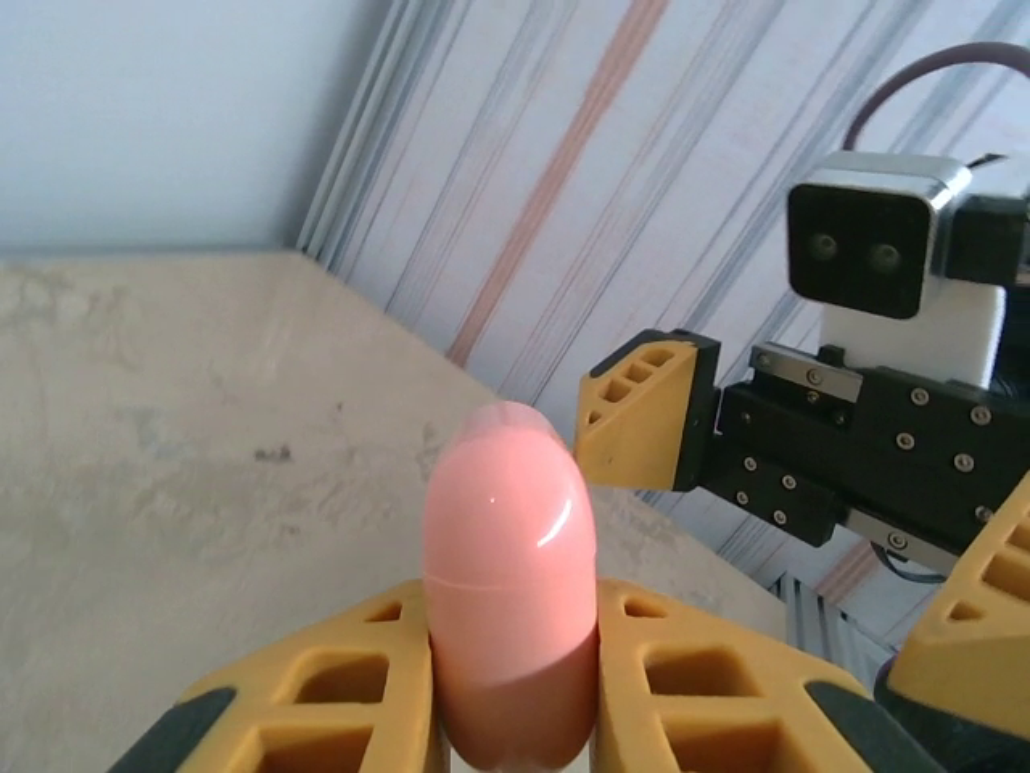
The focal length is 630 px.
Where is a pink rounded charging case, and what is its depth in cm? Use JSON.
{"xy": [507, 564], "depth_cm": 6.6}
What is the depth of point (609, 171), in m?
0.709
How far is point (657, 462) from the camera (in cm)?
22.9
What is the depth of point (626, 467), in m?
0.217
